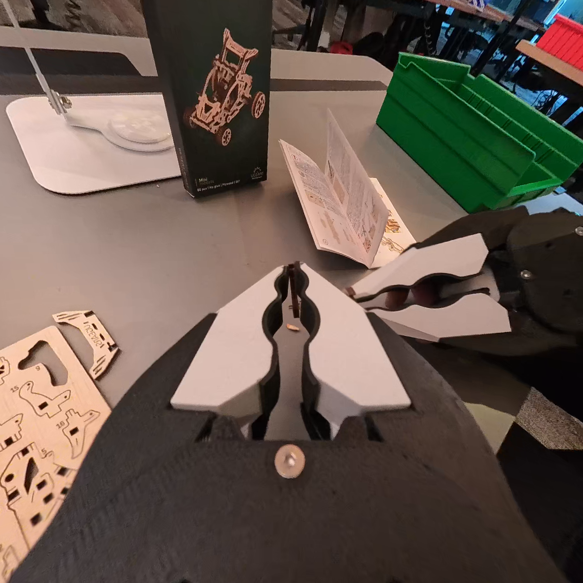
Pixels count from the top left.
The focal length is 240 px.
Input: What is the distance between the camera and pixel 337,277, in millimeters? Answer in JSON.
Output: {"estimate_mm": 257}
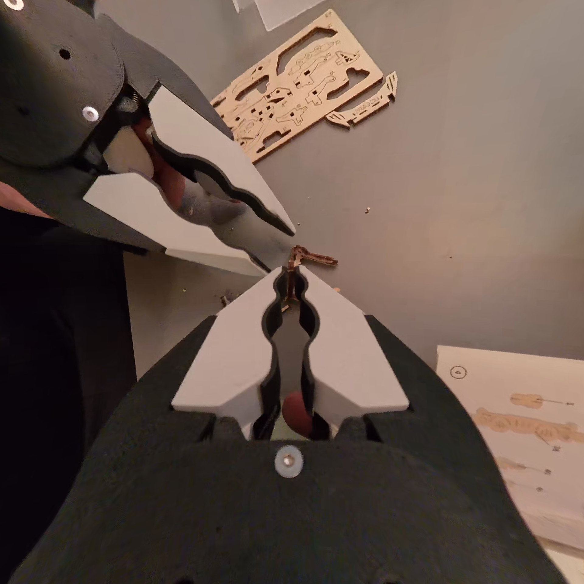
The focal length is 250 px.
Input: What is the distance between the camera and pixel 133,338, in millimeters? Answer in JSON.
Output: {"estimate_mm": 213}
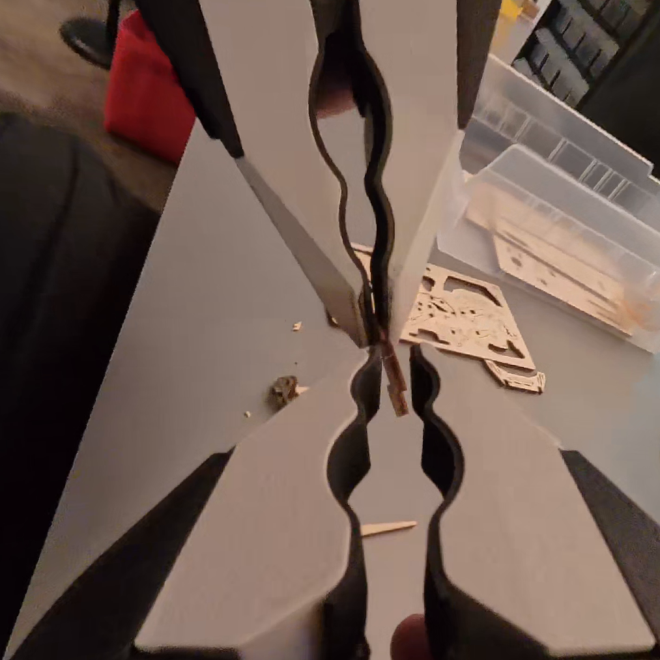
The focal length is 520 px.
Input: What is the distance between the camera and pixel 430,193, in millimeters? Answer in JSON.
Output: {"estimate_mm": 147}
